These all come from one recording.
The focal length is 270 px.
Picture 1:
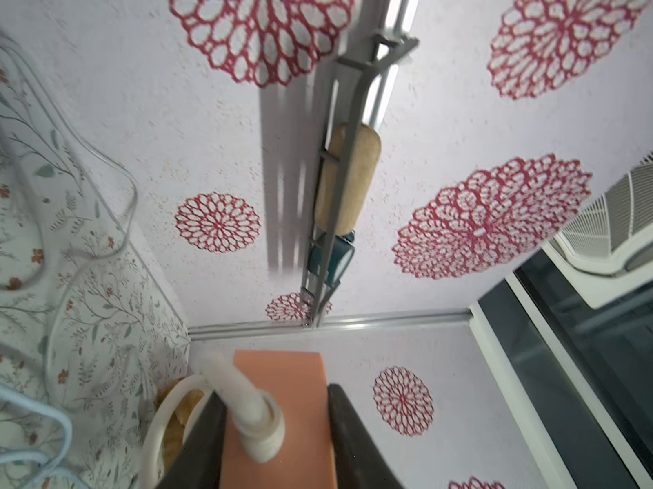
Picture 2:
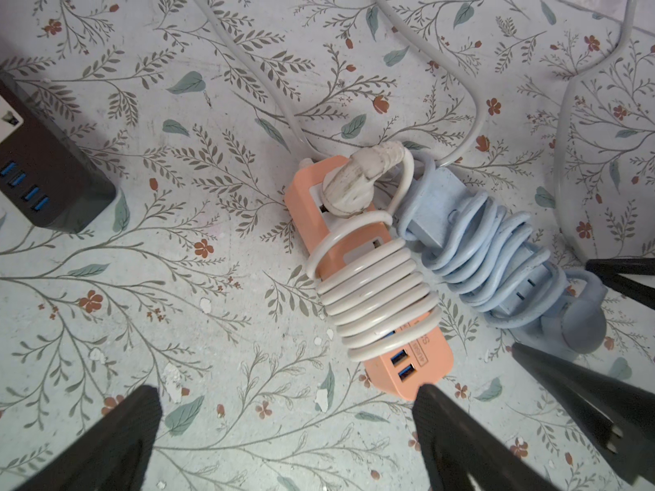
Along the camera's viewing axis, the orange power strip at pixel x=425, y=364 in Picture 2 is 179 millimetres out.
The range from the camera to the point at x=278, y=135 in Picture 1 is 411 millimetres.
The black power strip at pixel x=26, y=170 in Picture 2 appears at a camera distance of 158 millimetres.
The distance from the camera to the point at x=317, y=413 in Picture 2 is 213 millimetres.
